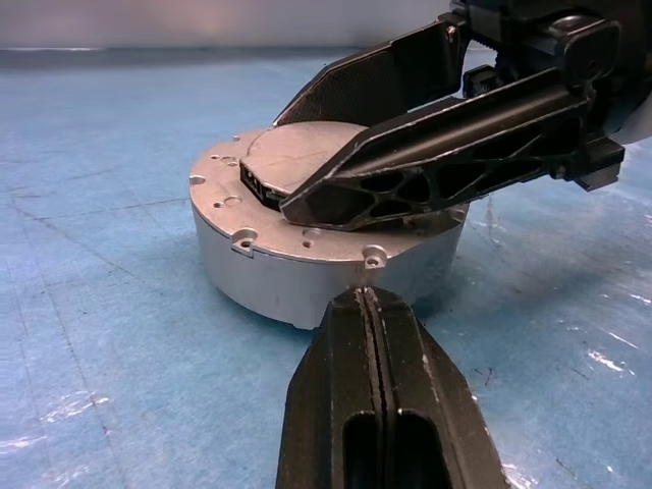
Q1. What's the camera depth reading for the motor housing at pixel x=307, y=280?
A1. 10.7 centimeters

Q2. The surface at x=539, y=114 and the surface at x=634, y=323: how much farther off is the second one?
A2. 6.1 centimeters

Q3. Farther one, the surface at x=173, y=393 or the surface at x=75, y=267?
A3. The surface at x=75, y=267

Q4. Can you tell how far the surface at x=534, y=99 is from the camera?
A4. 9.4 centimeters

